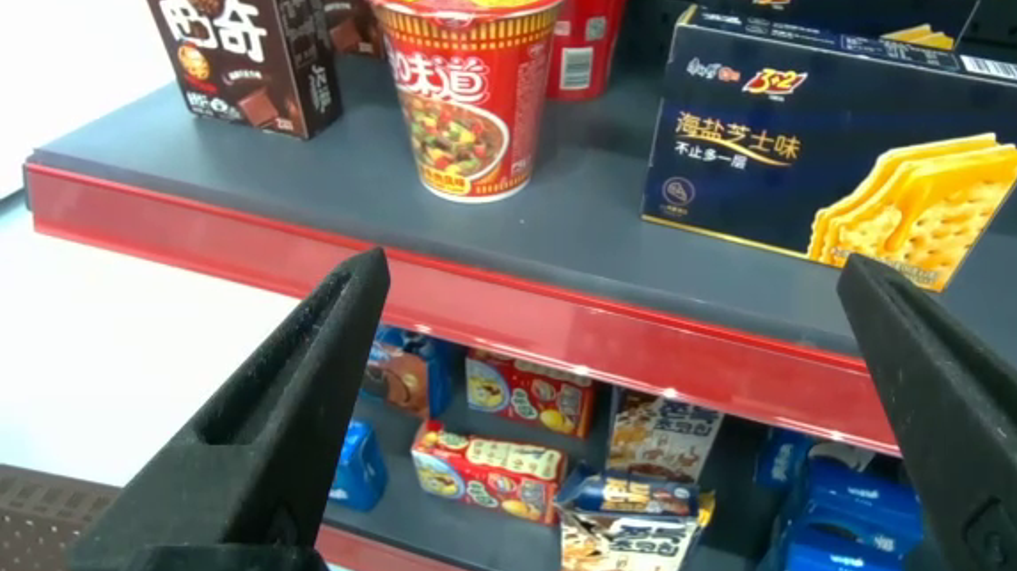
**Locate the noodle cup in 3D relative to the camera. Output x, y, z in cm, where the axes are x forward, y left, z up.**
(25.1, 4.2, 11.9)

